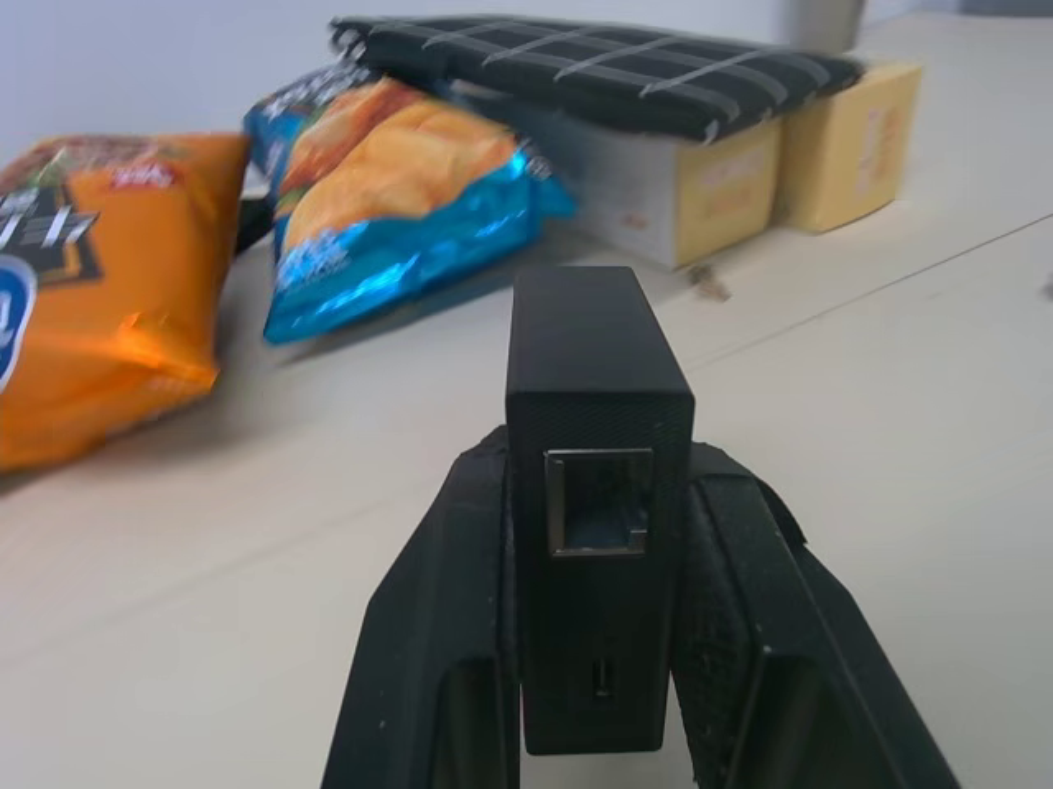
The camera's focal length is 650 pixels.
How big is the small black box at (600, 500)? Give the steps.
Physical size ≈ 6.9 cm
Endpoints: (600, 268), (600, 752)
Size in pixels = 752 − 268 = 484 px
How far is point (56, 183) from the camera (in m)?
0.239
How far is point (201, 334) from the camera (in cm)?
21.0
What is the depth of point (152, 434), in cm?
22.5
